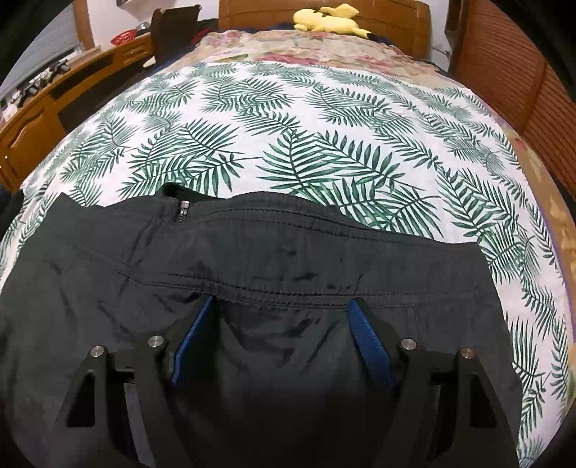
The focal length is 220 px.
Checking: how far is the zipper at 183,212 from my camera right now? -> It's 167 mm away.
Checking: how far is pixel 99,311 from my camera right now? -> It's 128 mm away.
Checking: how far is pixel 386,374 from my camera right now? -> It's 63 mm away.
